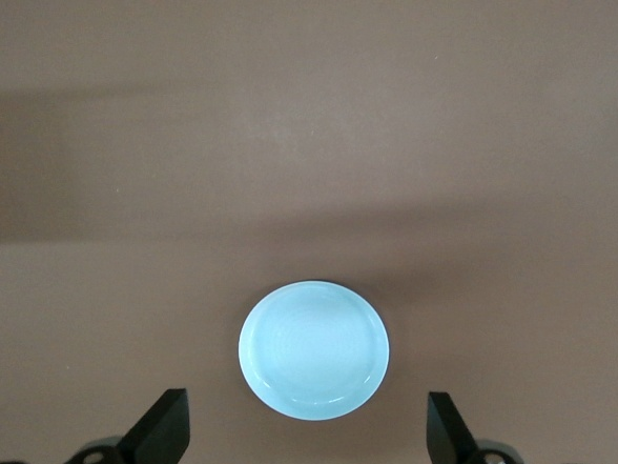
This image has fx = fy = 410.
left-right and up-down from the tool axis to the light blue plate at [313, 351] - left: 1.8 cm and down: 10.4 cm
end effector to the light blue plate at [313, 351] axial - 34.0 cm
